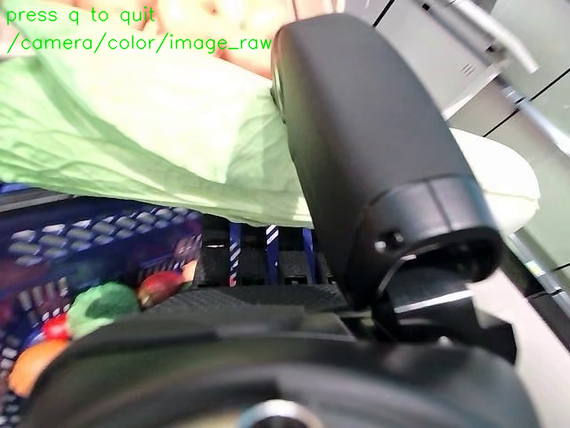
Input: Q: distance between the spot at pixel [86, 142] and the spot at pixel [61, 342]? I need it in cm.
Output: approx. 42.5 centimetres
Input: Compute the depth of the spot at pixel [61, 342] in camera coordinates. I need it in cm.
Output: approx. 39.1 centimetres
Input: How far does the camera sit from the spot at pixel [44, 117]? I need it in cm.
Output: approx. 11.1 centimetres
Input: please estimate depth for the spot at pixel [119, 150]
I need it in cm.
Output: approx. 11.9 centimetres
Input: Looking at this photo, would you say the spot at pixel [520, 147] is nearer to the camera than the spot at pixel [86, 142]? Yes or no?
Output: no
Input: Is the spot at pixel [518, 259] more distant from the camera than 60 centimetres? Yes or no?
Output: yes
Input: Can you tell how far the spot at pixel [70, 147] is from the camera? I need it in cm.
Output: approx. 11.6 centimetres
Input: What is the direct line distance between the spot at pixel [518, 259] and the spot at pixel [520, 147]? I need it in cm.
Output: approx. 62.3 centimetres
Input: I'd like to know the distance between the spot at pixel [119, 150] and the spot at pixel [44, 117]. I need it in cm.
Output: approx. 3.1 centimetres
